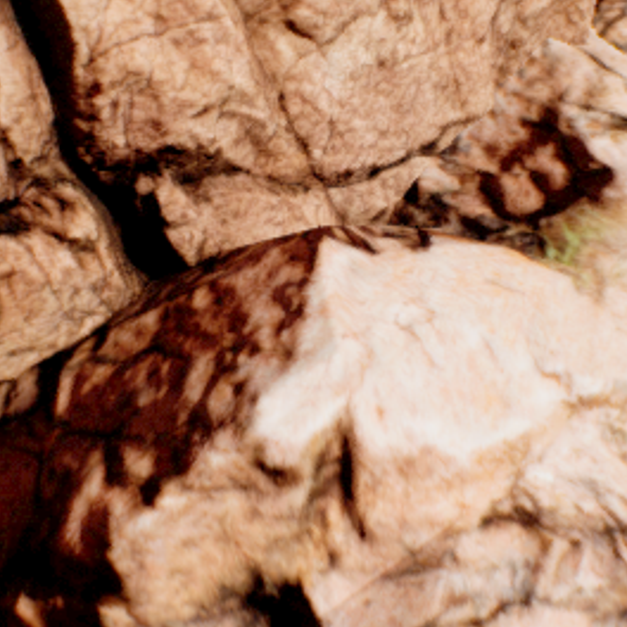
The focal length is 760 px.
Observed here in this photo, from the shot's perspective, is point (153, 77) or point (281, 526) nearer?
point (281, 526)

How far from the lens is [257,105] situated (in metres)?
6.66

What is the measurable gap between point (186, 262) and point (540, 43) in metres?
4.41

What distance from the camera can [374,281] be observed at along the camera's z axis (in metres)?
5.82

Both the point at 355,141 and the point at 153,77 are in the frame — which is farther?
the point at 355,141

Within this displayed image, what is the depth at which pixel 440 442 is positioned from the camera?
17.1ft

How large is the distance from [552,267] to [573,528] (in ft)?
7.30

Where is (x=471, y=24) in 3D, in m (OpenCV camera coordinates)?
(1.56, -2.86, 7.11)

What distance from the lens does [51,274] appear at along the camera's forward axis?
6.36 meters

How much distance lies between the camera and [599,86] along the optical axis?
24.5ft

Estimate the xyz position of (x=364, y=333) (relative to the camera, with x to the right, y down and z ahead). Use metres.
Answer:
(0.35, 0.10, 5.14)

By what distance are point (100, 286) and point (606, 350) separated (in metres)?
4.29

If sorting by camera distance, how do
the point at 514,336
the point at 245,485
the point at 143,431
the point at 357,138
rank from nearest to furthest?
the point at 245,485 → the point at 143,431 → the point at 514,336 → the point at 357,138

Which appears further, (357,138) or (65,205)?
(357,138)

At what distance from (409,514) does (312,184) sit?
3262 mm

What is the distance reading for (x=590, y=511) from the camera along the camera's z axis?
5.51 m

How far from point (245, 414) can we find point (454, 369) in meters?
1.53

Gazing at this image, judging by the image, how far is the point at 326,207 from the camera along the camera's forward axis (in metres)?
7.09

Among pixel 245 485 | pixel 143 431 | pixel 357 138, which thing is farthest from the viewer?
pixel 357 138

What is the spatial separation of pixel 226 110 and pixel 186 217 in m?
1.01

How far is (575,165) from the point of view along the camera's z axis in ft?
22.7

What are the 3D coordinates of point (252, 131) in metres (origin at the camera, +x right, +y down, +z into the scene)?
(-0.54, -1.69, 6.77)

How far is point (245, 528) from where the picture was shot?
16.0 ft
